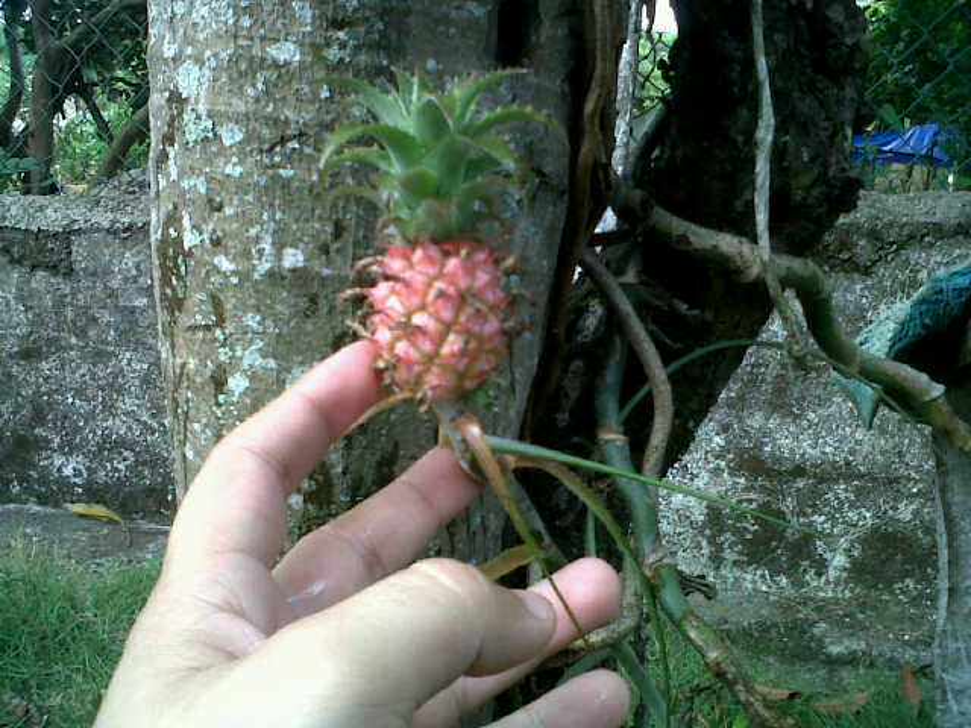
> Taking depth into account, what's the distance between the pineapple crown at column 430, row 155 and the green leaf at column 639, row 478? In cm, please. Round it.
11 cm
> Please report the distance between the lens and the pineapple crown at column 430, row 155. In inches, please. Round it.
15 in
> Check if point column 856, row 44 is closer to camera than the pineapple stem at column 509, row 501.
no
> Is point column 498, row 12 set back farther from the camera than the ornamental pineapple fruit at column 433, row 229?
yes
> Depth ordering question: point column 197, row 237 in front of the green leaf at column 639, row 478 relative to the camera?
no
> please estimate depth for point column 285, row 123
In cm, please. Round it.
43 cm
